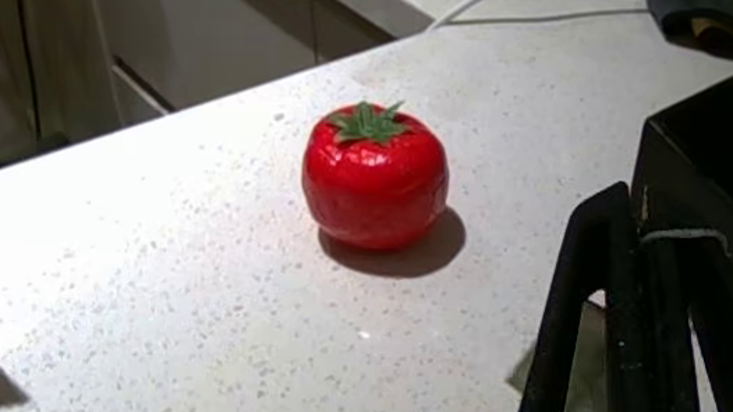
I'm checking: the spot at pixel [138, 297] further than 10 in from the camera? Yep.
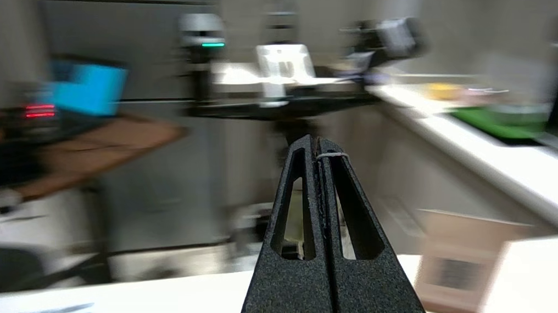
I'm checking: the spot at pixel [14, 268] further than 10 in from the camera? Yep.
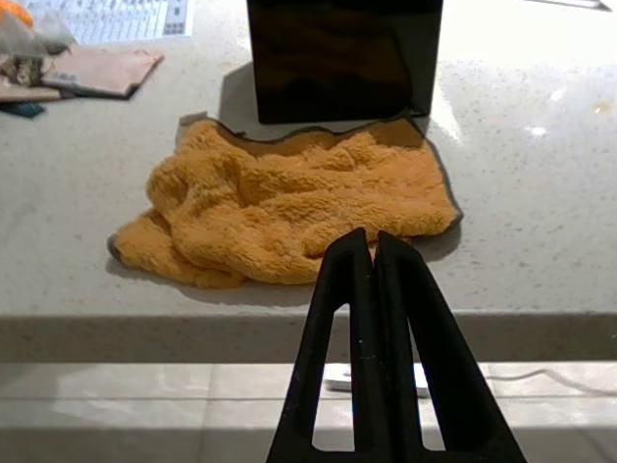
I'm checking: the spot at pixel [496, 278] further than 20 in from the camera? Nope.
